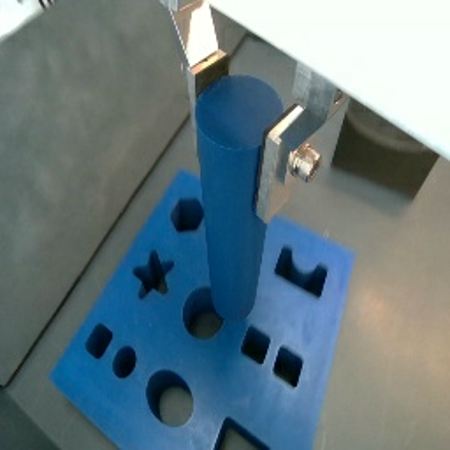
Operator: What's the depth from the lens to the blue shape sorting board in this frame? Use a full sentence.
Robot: The depth of the blue shape sorting board is 24.7 centimetres.
